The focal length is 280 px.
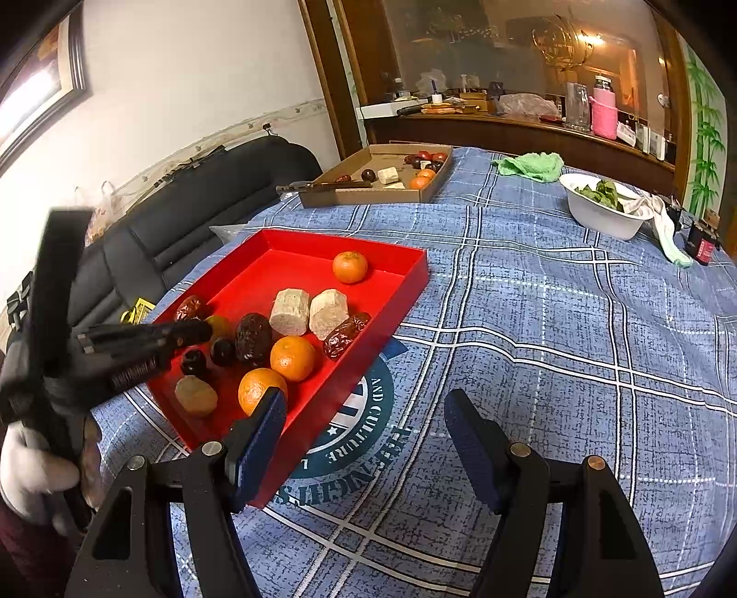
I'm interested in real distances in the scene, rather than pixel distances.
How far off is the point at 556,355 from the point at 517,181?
397mm

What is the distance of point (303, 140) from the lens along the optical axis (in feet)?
4.38

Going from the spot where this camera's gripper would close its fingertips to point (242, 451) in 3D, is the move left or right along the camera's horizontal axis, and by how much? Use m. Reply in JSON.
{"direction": "left", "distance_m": 0.036}

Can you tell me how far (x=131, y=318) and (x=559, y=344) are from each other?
3.786ft

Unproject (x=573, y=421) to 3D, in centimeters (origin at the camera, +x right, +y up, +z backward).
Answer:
(13.4, -6.7, -13.6)

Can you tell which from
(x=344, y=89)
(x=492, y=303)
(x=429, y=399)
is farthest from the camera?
(x=344, y=89)

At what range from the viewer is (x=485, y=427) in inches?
3.16

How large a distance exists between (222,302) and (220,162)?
1.05 m

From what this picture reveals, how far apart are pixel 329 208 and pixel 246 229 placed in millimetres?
149

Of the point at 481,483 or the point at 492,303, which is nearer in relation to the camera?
the point at 481,483

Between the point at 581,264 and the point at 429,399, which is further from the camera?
the point at 581,264

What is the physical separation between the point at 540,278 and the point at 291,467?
248mm

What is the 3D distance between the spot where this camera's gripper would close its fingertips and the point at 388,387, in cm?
6.1

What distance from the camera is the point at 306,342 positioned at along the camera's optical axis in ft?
0.66

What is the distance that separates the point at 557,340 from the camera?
181 mm

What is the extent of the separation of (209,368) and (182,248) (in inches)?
38.01

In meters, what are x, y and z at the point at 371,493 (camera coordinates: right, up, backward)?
(0.004, -0.099, -0.136)

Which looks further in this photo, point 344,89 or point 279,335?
point 344,89

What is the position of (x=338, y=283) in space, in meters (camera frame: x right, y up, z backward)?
(-0.025, 0.034, -0.281)

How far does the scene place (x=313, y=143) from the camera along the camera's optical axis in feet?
4.53

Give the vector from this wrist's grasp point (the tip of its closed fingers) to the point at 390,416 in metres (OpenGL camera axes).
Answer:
(0.016, -0.027, -0.043)

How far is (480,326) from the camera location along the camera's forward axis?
0.670ft

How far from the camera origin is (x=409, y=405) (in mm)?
176

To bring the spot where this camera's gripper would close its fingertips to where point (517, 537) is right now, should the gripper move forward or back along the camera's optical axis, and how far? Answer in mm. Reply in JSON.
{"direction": "back", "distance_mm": 90}

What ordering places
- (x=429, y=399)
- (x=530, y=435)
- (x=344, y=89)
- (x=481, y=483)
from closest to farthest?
(x=481, y=483) → (x=530, y=435) → (x=429, y=399) → (x=344, y=89)

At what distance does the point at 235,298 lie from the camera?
30.2cm

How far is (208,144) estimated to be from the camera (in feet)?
3.34
